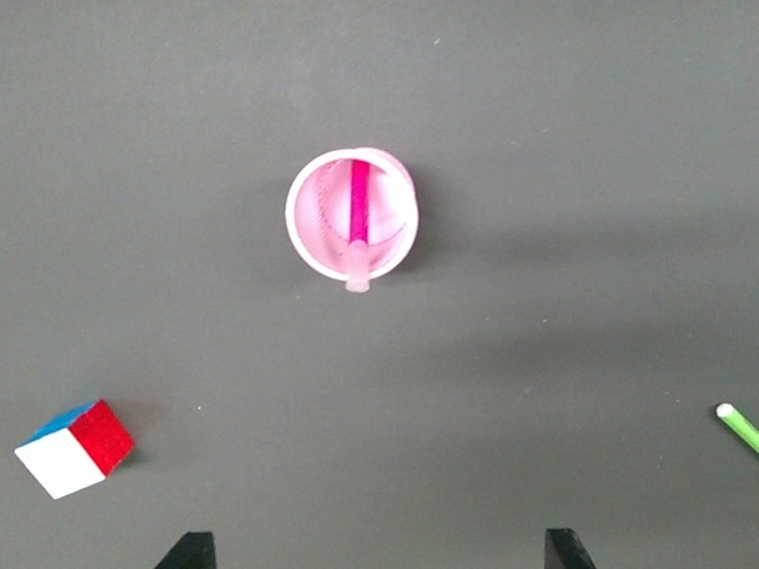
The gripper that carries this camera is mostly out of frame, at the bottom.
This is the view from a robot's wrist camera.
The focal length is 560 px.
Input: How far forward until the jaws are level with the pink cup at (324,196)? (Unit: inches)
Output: 12.6 in
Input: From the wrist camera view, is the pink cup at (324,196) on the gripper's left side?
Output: yes
